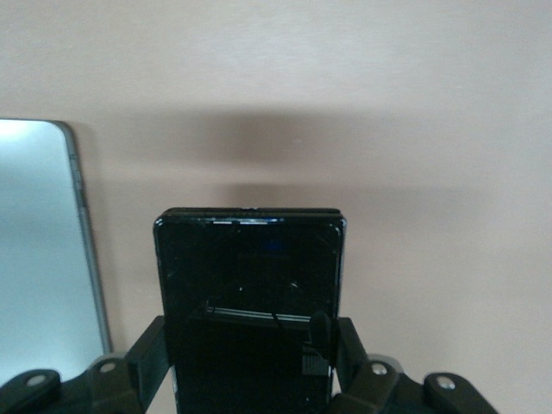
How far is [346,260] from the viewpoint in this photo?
0.227 meters

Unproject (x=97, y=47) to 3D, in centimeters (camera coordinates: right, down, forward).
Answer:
(-10.2, -9.0, 18.6)

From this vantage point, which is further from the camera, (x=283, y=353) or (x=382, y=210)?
(x=382, y=210)

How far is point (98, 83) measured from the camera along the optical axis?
192mm

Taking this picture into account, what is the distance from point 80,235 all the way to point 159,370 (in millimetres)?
120

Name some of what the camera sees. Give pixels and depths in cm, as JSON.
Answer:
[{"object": "phone", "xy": [251, 302], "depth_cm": 13.4}]

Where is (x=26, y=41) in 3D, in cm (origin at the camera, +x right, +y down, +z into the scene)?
(-14.1, -9.3, 18.6)

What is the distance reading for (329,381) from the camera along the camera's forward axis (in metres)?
0.143

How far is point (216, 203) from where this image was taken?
215 millimetres

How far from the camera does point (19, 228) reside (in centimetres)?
21.3

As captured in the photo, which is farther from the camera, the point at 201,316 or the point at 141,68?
the point at 141,68

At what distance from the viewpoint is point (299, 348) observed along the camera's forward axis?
139 millimetres

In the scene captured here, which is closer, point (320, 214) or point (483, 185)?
point (320, 214)

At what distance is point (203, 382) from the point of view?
14.6cm

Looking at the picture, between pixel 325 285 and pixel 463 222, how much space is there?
0.444ft

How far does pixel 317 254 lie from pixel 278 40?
0.410 feet

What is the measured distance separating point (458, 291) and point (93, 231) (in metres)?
0.255

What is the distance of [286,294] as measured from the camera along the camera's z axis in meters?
0.132
